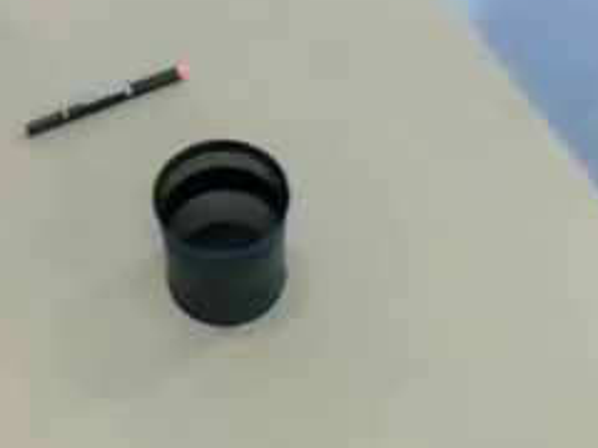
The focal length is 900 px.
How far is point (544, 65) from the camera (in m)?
1.954
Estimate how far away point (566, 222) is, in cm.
64.4
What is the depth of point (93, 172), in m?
0.660
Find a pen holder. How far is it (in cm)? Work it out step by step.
Location: (223, 197)
Opposite edges: (220, 140), (220, 324)
Span in the image = 324 − 140 = 184 px
Physical span ≈ 12.1 cm
Depth = focal length × physical span / span in the image = 900 × 12.1 / 184 = 59.2 cm
